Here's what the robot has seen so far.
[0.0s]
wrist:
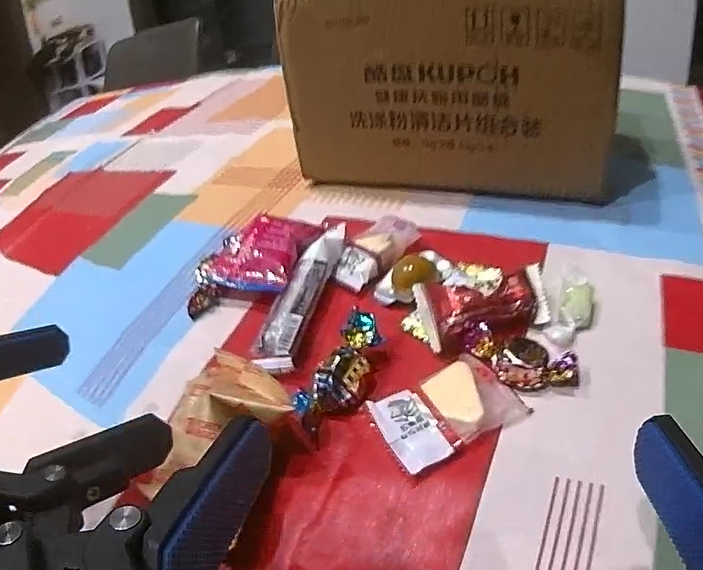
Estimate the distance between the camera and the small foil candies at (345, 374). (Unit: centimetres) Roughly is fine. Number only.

21

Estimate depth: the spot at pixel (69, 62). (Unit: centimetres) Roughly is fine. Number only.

183

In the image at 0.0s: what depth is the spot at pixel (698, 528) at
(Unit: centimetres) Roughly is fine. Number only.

7

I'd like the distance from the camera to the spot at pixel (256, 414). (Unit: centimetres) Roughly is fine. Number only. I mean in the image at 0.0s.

18

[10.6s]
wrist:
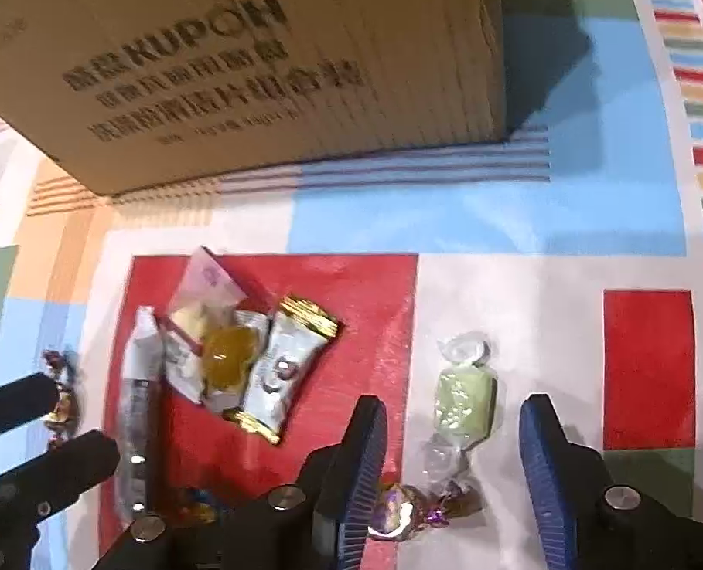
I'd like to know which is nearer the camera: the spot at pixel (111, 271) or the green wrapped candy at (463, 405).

green wrapped candy at (463, 405)

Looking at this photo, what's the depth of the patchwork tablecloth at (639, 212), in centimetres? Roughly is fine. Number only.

16

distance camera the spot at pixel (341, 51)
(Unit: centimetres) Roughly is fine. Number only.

14

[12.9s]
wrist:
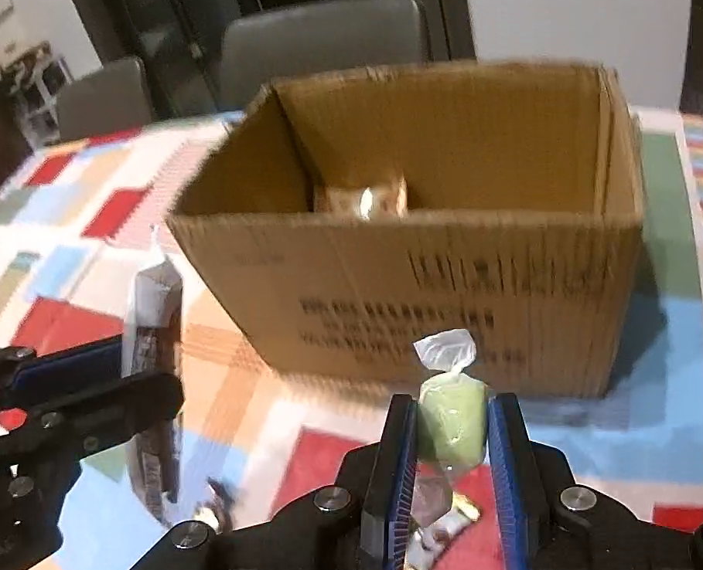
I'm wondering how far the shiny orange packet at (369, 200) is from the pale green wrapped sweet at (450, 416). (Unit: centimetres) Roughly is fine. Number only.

26

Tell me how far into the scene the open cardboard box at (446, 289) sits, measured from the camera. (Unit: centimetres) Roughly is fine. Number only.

21

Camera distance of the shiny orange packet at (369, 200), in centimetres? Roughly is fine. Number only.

36

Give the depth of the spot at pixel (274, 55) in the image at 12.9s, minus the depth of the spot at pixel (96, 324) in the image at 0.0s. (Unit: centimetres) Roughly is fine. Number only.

36

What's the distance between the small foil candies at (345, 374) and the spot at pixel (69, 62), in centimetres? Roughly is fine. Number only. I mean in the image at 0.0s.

240

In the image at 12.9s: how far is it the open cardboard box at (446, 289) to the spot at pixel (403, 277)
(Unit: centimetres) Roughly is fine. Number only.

2

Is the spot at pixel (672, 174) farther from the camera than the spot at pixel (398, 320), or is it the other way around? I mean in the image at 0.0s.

spot at pixel (672, 174)

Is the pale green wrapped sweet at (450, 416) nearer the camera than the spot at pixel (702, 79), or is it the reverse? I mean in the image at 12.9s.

pale green wrapped sweet at (450, 416)

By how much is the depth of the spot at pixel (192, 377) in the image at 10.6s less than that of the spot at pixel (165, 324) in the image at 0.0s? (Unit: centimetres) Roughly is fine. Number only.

10

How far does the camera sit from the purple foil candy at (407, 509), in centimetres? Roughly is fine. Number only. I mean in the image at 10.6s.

15

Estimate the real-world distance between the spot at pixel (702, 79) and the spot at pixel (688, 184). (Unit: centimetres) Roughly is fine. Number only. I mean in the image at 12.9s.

136

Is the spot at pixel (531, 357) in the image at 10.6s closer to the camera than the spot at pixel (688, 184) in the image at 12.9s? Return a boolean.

true

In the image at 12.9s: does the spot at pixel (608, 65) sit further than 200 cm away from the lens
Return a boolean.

false

